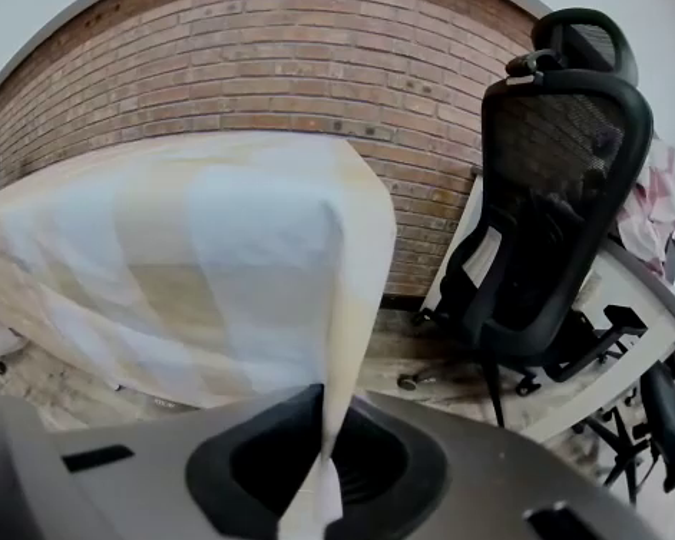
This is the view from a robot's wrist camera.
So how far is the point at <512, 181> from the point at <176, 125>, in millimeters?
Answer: 1097 millimeters
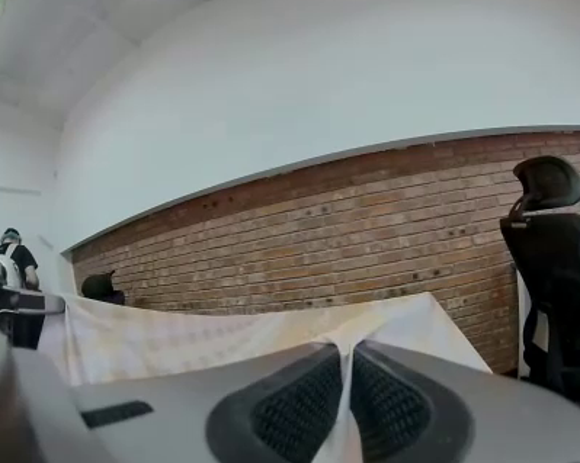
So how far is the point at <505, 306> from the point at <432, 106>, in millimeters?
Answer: 1106 millimeters
